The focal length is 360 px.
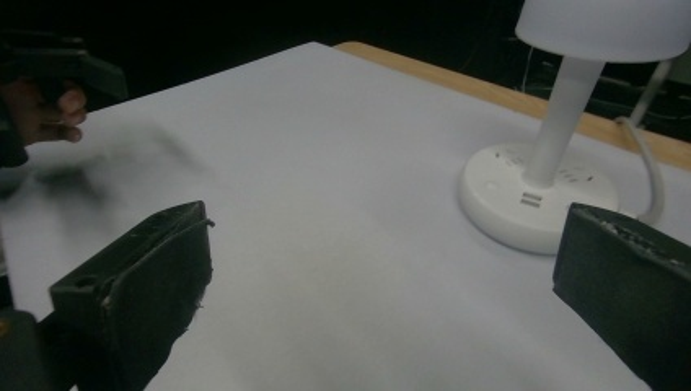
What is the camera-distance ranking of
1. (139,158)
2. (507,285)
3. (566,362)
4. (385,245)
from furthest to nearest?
(139,158)
(385,245)
(507,285)
(566,362)

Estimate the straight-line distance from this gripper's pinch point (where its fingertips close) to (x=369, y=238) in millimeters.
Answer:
177

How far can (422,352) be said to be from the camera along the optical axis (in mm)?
214

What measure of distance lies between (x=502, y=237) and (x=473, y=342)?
8.7 cm

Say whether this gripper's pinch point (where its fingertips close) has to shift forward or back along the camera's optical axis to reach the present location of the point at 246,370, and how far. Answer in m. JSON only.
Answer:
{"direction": "forward", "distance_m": 0.098}

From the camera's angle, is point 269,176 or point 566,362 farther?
point 269,176

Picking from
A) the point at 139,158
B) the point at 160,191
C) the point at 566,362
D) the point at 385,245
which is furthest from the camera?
the point at 139,158

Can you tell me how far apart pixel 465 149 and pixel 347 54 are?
12.69 inches

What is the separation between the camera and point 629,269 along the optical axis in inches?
2.68

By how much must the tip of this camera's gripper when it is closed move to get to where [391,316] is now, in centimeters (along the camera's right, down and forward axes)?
(2.2, 7.4, 12.1)

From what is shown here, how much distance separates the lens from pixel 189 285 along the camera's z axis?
0.251 ft

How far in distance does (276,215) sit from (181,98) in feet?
0.97

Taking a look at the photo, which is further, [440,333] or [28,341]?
[440,333]

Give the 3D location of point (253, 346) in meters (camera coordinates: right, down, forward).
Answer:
(-0.057, 0.095, 0.222)

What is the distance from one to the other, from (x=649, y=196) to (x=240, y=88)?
49.4 centimetres

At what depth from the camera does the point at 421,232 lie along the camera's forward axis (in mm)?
290

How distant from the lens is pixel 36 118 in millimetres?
310

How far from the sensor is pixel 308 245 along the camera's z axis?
284mm

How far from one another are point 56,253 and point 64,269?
0.93 inches

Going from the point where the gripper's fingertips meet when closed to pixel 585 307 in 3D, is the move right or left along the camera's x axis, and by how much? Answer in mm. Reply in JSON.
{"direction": "right", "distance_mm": 45}

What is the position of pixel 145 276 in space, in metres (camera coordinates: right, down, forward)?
(-0.036, 0.015, 0.063)

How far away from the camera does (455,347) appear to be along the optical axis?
21.6cm

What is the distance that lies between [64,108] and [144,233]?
1.040 ft

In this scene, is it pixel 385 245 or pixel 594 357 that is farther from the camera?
pixel 385 245

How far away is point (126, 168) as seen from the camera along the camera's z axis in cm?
37.3

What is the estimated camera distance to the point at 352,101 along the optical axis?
1.550 ft

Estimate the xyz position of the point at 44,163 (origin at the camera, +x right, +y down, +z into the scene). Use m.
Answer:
(-0.328, -0.034, 0.384)
